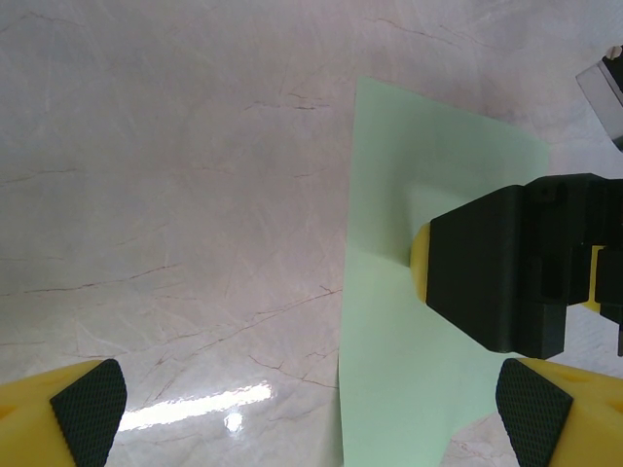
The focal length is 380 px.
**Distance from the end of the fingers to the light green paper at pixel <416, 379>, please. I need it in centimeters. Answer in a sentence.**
I'd put it at 14.4cm.

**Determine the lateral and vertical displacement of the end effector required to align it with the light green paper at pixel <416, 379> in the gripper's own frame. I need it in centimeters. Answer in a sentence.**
The gripper should go 6.2cm to the right and 9.5cm down.

